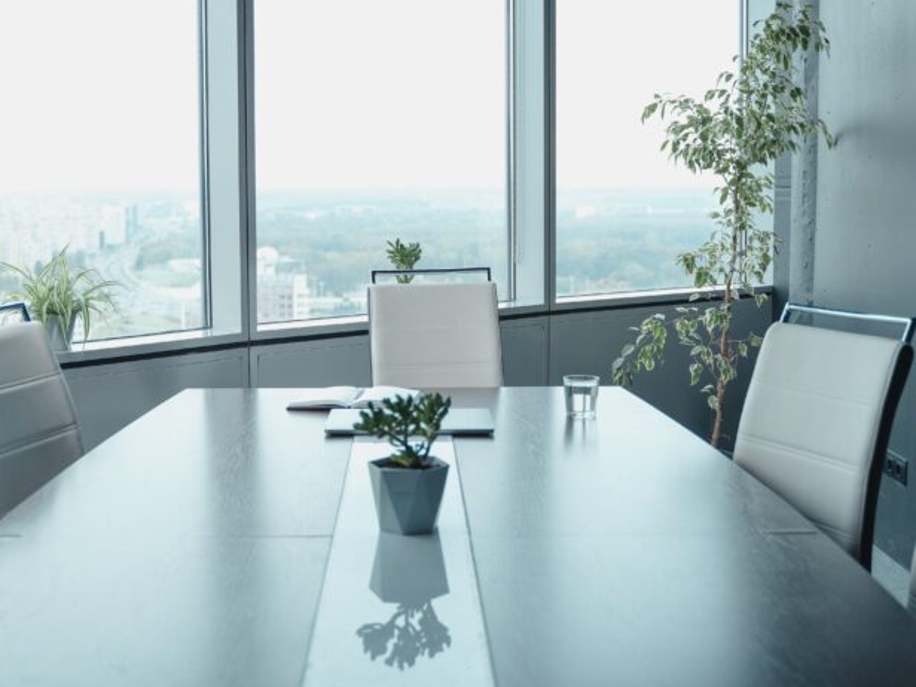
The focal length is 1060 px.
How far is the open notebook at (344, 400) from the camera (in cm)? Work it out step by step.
Endpoints: (288, 402), (416, 391)
Physical size ≈ 33.6 cm
Size in the image = sqrt((416 - 288)^2 + (402 - 391)^2) = 128 px
Depth = focal length * physical size / size in the image = 1060 * 33.6 / 128 = 278.2 cm
